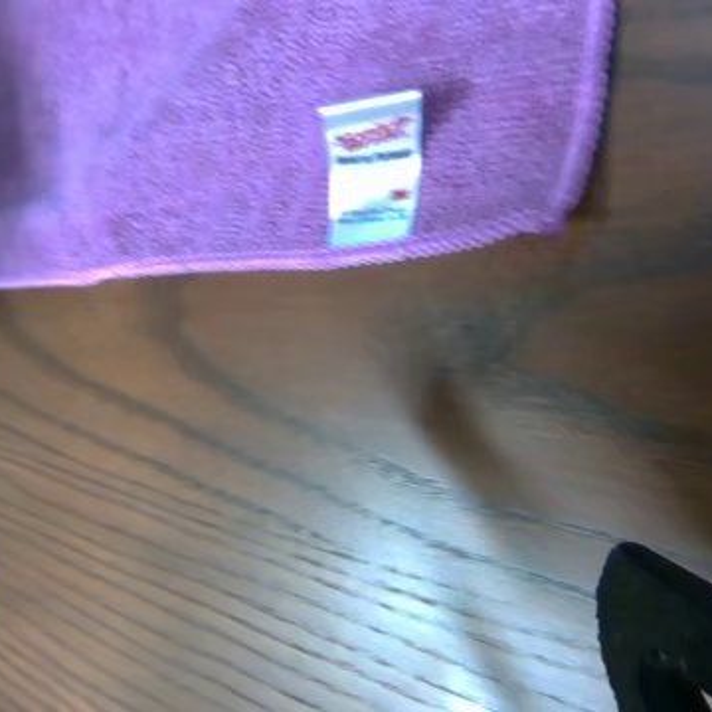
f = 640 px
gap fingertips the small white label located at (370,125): 9.8 centimetres
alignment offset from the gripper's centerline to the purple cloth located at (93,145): 6.2 centimetres left, 4.7 centimetres up
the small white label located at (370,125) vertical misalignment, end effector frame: 5.8 centimetres up
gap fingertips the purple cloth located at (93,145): 15.9 centimetres
